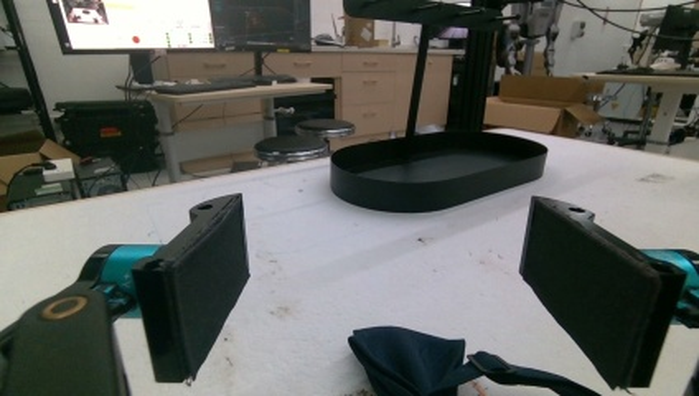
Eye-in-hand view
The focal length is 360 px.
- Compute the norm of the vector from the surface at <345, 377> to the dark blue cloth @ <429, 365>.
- about 0.038m
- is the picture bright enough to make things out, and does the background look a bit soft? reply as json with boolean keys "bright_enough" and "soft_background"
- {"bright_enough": true, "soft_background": true}
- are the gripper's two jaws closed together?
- no, the two jaws are wide open.
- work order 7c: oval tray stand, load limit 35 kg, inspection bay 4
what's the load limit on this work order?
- the load limit is 35 kg.
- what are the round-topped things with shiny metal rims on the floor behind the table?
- stools
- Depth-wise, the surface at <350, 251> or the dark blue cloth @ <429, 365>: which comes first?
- the dark blue cloth @ <429, 365>
